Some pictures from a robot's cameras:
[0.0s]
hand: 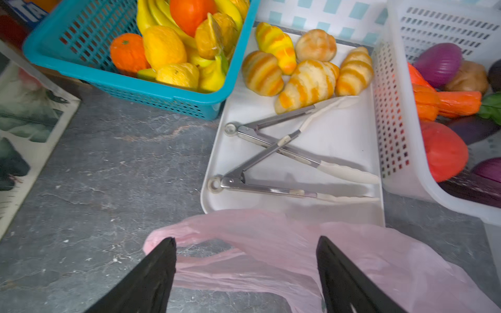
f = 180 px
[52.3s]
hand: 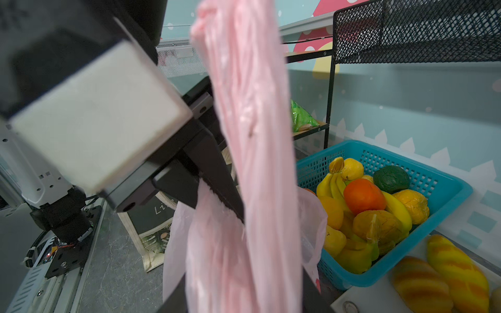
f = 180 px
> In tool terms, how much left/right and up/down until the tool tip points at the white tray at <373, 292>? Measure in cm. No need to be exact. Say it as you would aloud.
right: twenty-two centimetres and down: twenty-five centimetres
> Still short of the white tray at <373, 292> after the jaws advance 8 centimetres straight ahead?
yes
